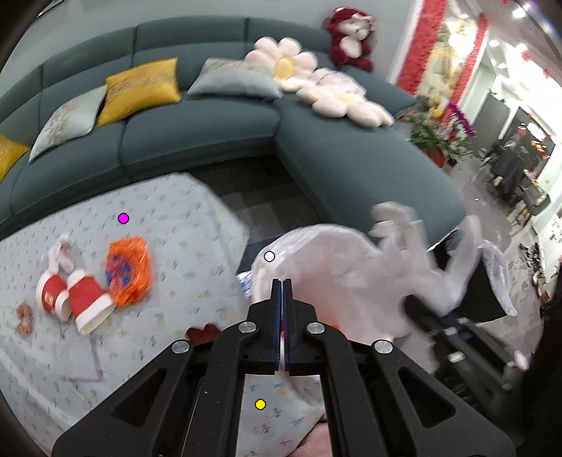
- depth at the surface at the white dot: 32.7 centimetres
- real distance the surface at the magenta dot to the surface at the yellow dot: 41.1 centimetres
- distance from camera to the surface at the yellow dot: 21.5 centimetres
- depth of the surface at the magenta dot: 35.4 centimetres
